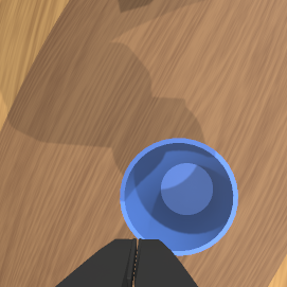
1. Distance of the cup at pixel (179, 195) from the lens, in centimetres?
Roughly 25.8 cm.
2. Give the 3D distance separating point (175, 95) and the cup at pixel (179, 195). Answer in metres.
Roughly 0.090 m.
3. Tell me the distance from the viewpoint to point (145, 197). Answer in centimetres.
Roughly 22.4 cm.
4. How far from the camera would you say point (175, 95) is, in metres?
Roughly 0.270 m.
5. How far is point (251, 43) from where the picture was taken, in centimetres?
Roughly 25.9 cm.
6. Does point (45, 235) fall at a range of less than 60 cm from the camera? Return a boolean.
True
